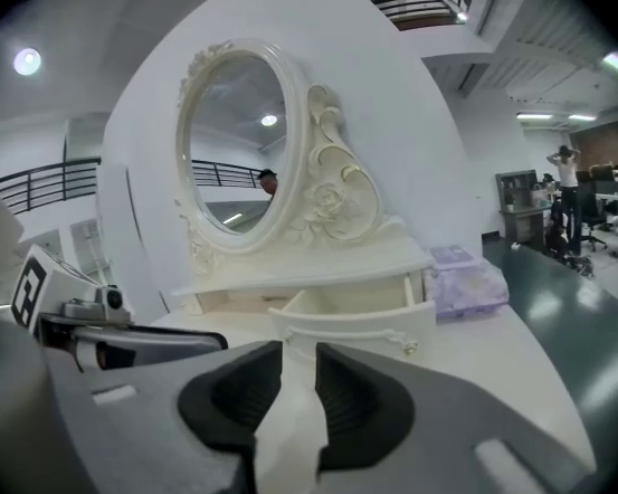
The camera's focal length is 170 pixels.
I want to know how far the point at (262, 353) is from the camera. In millimeters, please.
Roughly 79mm
What's the distance between the point at (447, 287) and the point at (220, 115), in millimeters?
Roughly 694mm
How much distance separates the camera from the point at (220, 115), in millimeters?
Roughly 427mm
